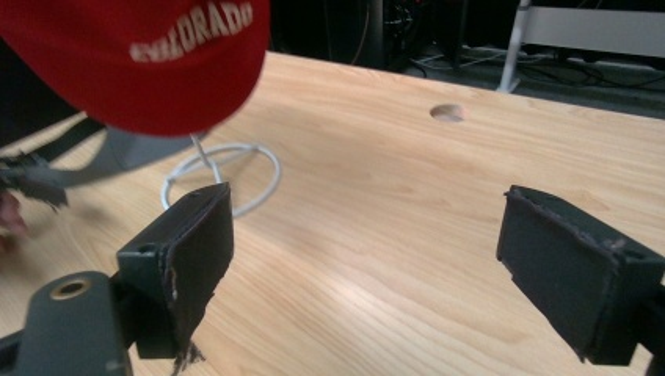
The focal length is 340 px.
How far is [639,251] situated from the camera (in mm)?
61

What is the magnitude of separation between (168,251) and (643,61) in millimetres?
2343

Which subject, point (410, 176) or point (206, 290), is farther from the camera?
point (410, 176)

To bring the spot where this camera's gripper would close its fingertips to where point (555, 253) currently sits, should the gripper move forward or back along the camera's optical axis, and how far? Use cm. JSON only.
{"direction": "back", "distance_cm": 3.8}

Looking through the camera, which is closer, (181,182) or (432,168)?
(432,168)

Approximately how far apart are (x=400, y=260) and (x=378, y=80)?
357 millimetres

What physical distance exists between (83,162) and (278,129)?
0.898 ft

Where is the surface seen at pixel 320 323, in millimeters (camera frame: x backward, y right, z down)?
(-257, -8, 103)

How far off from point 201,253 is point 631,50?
1802 mm

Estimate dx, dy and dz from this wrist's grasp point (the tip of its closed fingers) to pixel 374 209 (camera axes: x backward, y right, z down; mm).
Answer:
(-227, 33, 15)

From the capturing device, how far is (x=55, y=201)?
1.081 ft

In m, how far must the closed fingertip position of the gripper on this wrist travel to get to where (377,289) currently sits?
0.179

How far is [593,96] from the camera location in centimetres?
157.9

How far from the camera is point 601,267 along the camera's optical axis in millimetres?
63

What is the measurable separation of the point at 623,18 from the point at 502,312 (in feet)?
5.194

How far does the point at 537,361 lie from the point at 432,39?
2.241 meters

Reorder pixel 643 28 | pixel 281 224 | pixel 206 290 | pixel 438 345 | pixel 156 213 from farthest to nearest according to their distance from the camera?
pixel 643 28 → pixel 156 213 → pixel 281 224 → pixel 438 345 → pixel 206 290

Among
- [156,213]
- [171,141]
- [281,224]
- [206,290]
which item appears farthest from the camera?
[171,141]

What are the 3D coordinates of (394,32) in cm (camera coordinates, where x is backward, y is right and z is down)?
(-187.3, 34.5, -85.8)

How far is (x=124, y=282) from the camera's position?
2.43 inches

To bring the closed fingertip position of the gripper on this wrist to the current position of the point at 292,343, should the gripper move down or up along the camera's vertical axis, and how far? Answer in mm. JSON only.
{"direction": "down", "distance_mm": 107}

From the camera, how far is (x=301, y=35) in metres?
1.677

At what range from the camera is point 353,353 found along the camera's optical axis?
0.780 ft

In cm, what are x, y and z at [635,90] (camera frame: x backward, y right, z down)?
(-157.3, 141.3, -45.4)

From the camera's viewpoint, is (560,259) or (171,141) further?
(171,141)

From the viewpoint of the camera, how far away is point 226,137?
18.73 inches

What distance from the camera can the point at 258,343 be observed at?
0.250m
